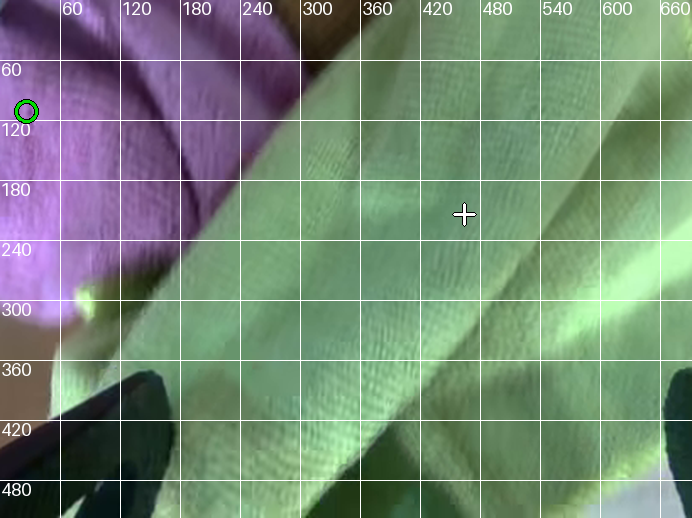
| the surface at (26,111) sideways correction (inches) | 3.8 left |
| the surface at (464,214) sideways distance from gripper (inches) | 0.4 right |
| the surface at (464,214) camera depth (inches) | 4.4 |
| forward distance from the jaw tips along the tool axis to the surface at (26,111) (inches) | 2.5 |
